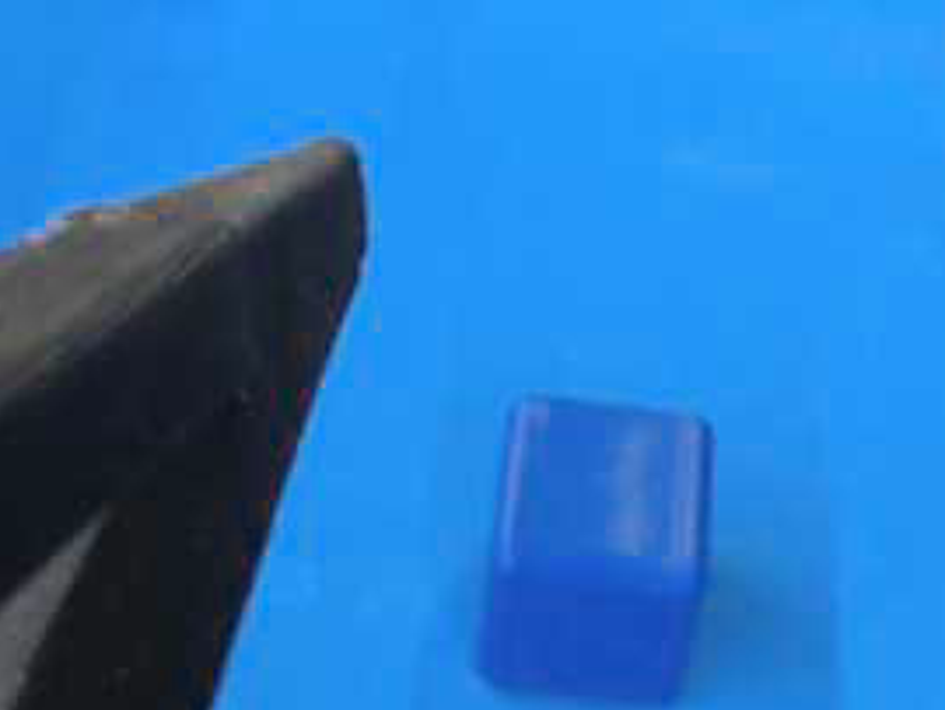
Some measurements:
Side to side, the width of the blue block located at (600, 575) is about 0.037 meters.
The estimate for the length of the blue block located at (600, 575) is 0.054 meters.
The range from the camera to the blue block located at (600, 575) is 0.398 meters.
